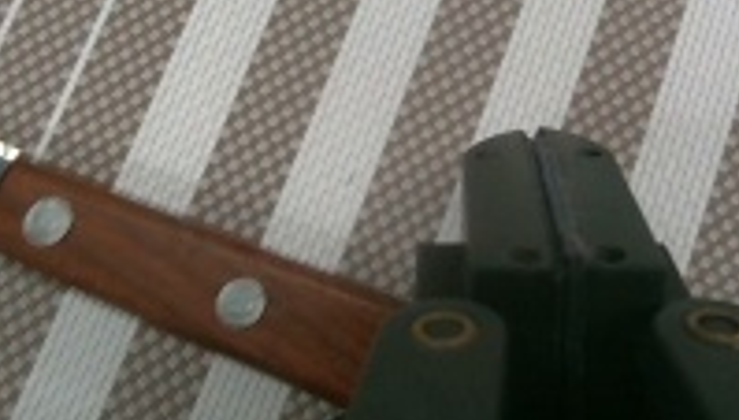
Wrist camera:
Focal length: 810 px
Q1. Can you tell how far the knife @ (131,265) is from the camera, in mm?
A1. 105 mm.

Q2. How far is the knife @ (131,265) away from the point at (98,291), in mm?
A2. 5 mm.

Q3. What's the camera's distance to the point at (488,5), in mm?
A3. 116 mm.

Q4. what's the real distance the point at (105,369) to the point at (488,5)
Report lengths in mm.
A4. 73 mm.

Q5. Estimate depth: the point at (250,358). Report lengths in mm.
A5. 102 mm.

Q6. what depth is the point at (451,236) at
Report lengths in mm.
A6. 111 mm.

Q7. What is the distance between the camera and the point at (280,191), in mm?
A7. 115 mm.

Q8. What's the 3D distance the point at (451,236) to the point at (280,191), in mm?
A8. 25 mm.

